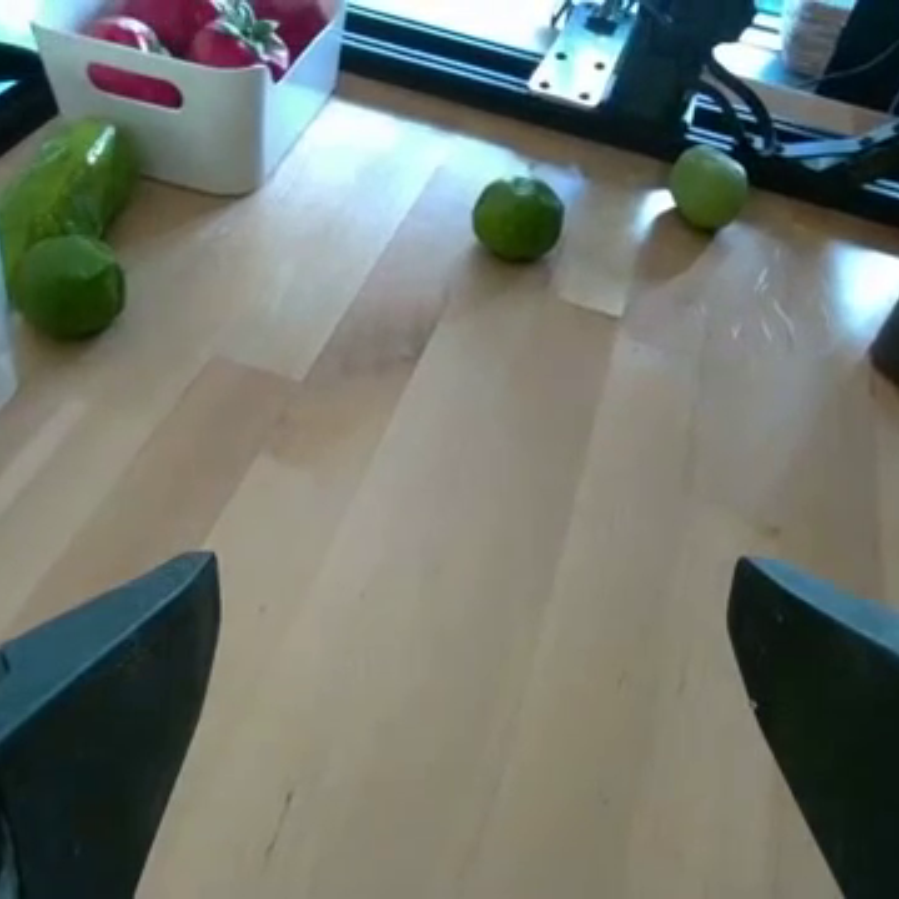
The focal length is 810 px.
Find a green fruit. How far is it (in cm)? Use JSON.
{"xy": [520, 213], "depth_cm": 45.6}
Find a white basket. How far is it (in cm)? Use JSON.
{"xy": [213, 141], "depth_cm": 46.3}
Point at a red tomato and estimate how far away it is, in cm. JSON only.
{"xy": [163, 96], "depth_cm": 44.6}
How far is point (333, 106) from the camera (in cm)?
56.8
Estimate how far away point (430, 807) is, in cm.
27.9
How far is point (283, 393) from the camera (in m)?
0.392
